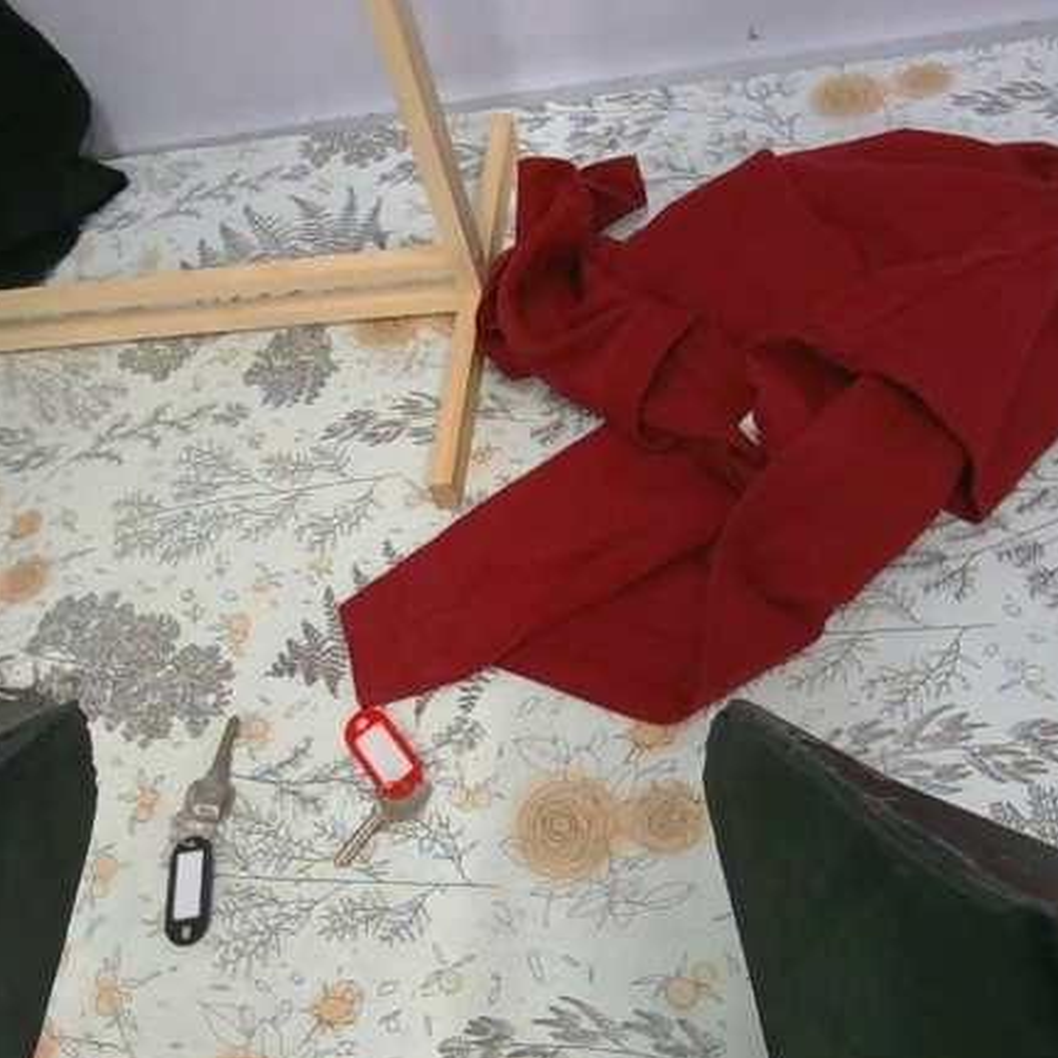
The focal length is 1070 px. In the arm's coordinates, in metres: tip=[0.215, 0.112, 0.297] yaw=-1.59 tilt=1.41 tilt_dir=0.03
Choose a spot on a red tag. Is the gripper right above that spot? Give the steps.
Red tag: at (381, 749)
Going straight down, the gripper lands at: (624, 1031)
Gap right in the image: about -0.094 m
Gap up in the image: about 0.121 m
Image right, in the arm's axes = (cos(yaw), sin(yaw)) = (cos(-1.59), sin(-1.59)) = (-0.019, -1.000)
Image up, in the arm's axes = (-sin(yaw), cos(yaw)) = (1.000, -0.019)
Move = gap right * image right + gap up * image up = -0.094 * (-0.019, -1.000) + 0.121 * (1.000, -0.019) = (0.123, 0.092) m
Goal = tip + move = (0.215, 0.112) + (0.123, 0.092) = (0.338, 0.204) m
Distance to move = sqrt(0.123^2 + 0.092^2) = 0.154 m
Lined up (within 0.02 m)? 0.154 >= 0.02, so no
